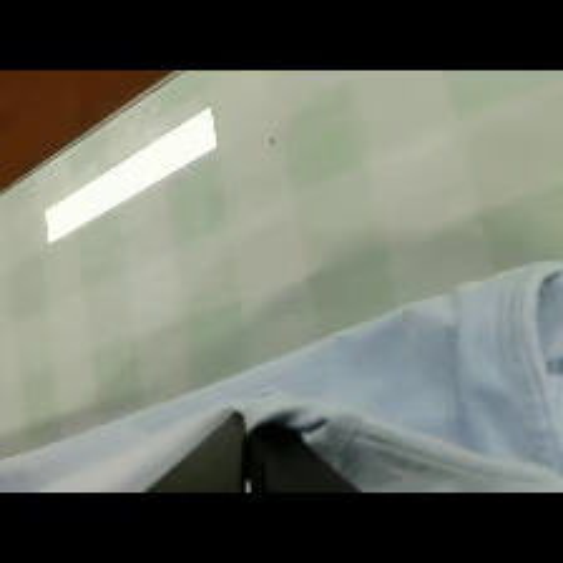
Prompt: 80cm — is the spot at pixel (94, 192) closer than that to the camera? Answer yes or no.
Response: Yes.

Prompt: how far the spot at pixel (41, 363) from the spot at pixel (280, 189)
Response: Approximately 21.3cm.

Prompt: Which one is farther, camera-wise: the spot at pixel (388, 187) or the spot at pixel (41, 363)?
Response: The spot at pixel (41, 363).

